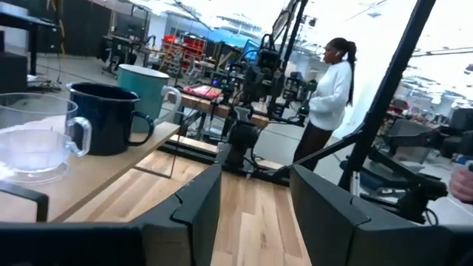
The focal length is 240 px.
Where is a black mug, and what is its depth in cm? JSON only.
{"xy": [106, 103], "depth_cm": 34.2}
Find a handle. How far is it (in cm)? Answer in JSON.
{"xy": [137, 114], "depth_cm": 37.6}
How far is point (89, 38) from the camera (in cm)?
439.4
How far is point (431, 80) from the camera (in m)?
4.04
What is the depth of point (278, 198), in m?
0.69
